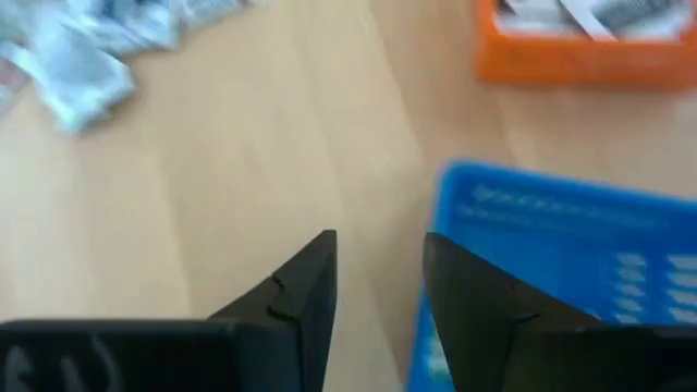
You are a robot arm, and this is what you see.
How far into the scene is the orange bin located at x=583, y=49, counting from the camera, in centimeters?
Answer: Somewhere near 15.8 centimeters.
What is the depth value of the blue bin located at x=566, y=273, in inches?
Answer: The camera is 6.9 inches from the blue bin located at x=566, y=273.
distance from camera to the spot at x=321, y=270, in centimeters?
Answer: It's roughly 7.9 centimeters from the lens.
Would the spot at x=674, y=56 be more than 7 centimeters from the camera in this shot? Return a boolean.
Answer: True
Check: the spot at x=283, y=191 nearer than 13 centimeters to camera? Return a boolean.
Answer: False
